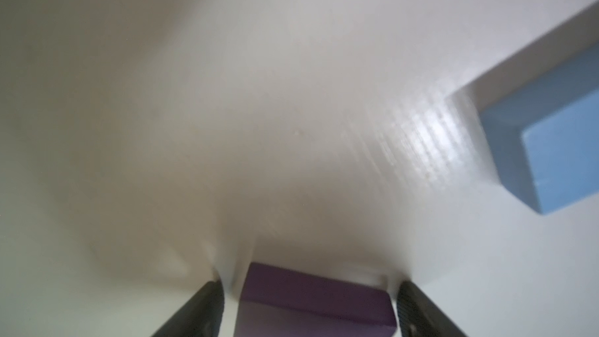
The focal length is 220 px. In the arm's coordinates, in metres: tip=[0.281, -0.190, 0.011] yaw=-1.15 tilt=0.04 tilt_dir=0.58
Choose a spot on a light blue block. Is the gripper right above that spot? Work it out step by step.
Light blue block: pixel (556, 130)
Where the gripper would land: (311, 293)
Error right in the picture ≈ 0.053 m
Error up in the picture ≈ 0.073 m
Picture right, in the arm's axes = (cos(yaw), sin(yaw)) = (cos(-1.15), sin(-1.15)) = (0.408, -0.913)
Picture up, in the arm's axes = (-sin(yaw), cos(yaw)) = (0.913, 0.408)
Move = error right * picture right + error up * picture up = 0.053 * (0.408, -0.913) + 0.073 * (0.913, 0.408) = (0.088, -0.019) m
Goal = tip + move = (0.281, -0.190) + (0.088, -0.019) = (0.369, -0.209) m
Length of the move = sqrt(0.088^2 + (-0.019)^2) = 0.090 m
Lined up (within 0.02 m)? 0.090 >= 0.02, so no
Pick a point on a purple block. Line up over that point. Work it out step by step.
Purple block: pixel (301, 312)
Where the gripper would land: (311, 293)
Error right in the picture ≈ -0.003 m
Error up in the picture ≈ 0.010 m, ignoring height (the point only appears below the landing spot because of the viewpoint)
Picture right, in the arm's axes = (cos(yaw), sin(yaw)) = (cos(-1.15), sin(-1.15)) = (0.408, -0.913)
Picture up, in the arm's axes = (-sin(yaw), cos(yaw)) = (0.913, 0.408)
Move = error right * picture right + error up * picture up = -0.003 * (0.408, -0.913) + 0.010 * (0.913, 0.408) = (0.008, 0.007) m
Goal = tip + move = (0.281, -0.190) + (0.008, 0.007) = (0.289, -0.183) m
Length of the move = sqrt(0.008^2 + 0.007^2) = 0.011 m
Already lined up (within 0.02 m)? 0.011 < 0.02, so yes
